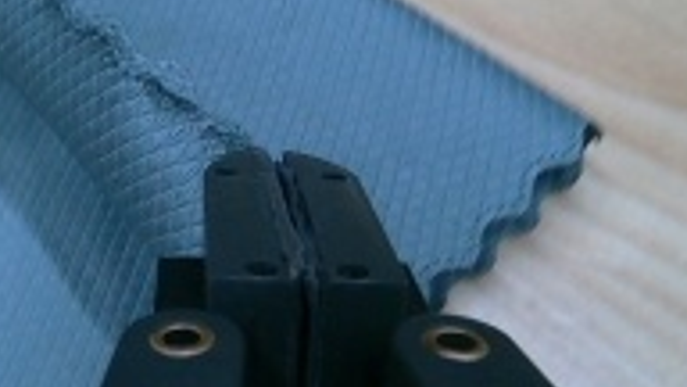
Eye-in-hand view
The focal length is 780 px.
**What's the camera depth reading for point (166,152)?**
11.0 centimetres

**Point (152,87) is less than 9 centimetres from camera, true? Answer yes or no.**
no

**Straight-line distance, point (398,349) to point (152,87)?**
6.4 centimetres

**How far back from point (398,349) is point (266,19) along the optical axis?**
9.5 centimetres

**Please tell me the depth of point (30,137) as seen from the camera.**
15.4 centimetres

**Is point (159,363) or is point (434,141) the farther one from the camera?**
point (434,141)

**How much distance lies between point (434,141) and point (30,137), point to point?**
8.2 centimetres

